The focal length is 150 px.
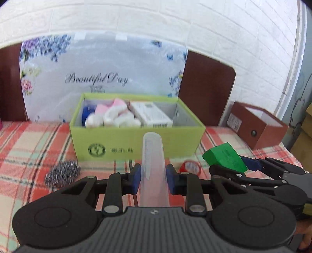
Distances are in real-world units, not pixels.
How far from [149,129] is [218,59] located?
0.36m

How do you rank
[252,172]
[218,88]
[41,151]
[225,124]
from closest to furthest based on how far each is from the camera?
[41,151] < [252,172] < [218,88] < [225,124]

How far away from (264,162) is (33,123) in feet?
1.92

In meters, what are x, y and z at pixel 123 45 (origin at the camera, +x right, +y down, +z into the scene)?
(-0.077, -0.218, 0.313)

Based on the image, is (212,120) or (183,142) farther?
(212,120)

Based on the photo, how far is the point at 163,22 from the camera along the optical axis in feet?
1.04

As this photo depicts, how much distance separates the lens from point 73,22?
0.25 m

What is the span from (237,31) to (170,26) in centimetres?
25.8

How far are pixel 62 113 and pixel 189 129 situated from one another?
358mm

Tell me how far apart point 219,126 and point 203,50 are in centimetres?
32.2

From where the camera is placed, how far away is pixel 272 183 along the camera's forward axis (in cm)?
12.3

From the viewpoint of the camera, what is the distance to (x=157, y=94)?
0.41 m

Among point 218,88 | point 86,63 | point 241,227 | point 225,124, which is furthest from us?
point 225,124

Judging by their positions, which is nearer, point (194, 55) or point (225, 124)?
point (194, 55)

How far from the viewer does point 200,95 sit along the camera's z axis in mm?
449

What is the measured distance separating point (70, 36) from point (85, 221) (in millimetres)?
395

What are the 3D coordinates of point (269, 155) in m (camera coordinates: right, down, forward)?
(0.460, 0.094, 0.433)

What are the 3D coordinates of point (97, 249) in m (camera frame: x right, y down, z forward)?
(-0.019, 0.041, 0.035)

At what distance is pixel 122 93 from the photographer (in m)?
0.39

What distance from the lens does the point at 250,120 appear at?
0.44m

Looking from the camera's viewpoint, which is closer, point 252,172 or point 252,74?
point 252,172

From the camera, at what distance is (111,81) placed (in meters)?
0.36

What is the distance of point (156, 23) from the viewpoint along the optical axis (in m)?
0.31
